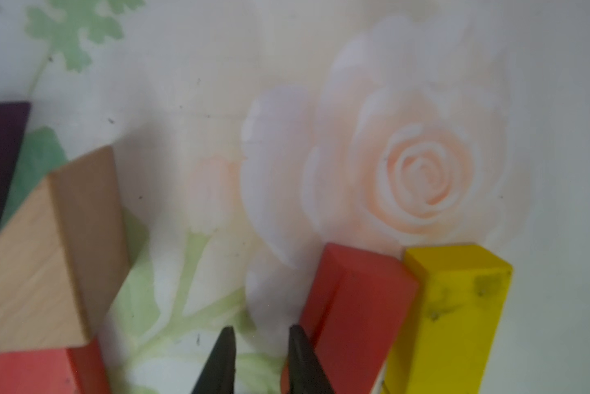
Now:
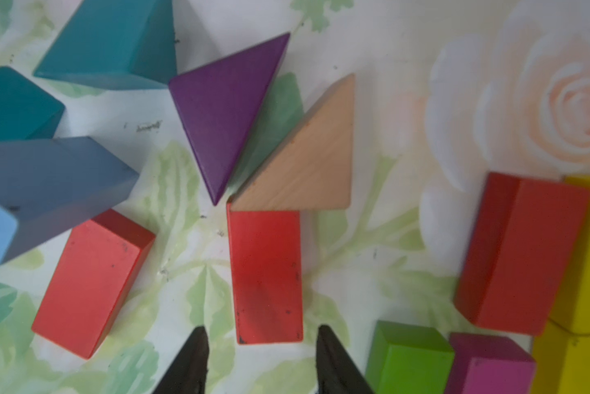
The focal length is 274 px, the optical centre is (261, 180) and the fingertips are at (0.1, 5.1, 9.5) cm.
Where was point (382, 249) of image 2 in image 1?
[206, 334]
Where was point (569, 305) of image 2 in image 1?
[401, 389]
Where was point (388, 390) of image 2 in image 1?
out of view
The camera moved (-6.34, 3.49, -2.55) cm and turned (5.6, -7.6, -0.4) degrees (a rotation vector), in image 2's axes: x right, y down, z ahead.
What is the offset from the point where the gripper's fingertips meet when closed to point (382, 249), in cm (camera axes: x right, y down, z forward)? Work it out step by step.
Match in image 1: (206, 334)
Lens distortion: small
Corrected for the turn = (206, 334) rotated by (-5.6, 7.6, 0.4) degrees = (240, 368)
Parallax in x = 240 − 382 = -142 px
Pixels from centre = 240 − 261 = -21 px
Depth = (focal length × move right − pixels from centre × move ahead) ÷ parallax = (274 × (-6.34) − (-21) × (-2.55)) ÷ (-142) = (-1737.16 − 53.55) ÷ (-142) = -1790.71 ÷ (-142) = 12.6 cm
Right of the camera ≈ 5.6 cm
Down from the camera ≈ 2.9 cm
From the fingertips = (right, down, depth) − fingertips = (5.6, 2.9, 12.6) − (0.1, 5.1, 9.5) = (5.5, -2.2, 3.1) cm
Between the fingers? no
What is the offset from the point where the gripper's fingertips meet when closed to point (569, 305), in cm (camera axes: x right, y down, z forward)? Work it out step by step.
Match in image 1: (401, 389)
Lens distortion: small
Corrected for the turn = (401, 389) rotated by (-5.6, 7.6, 0.4) degrees = (465, 458)
Parallax in y = 458 − 305 = 153 px
Pixels from centre = 458 − 180 = 278 px
Depth = (focal length × move down − pixels from centre × move ahead) ÷ parallax = (274 × 3.49 − 278 × (-2.55)) ÷ 153 = (956.26 − (-708.9)) ÷ 153 = 1665.16 ÷ 153 = 10.9 cm
Right of the camera ≈ 12.3 cm
Down from the camera ≈ 4.6 cm
From the fingertips = (right, down, depth) − fingertips = (12.3, 4.6, 10.9) − (0.1, 5.1, 9.5) = (12.2, -0.5, 1.4) cm
Between the fingers? no
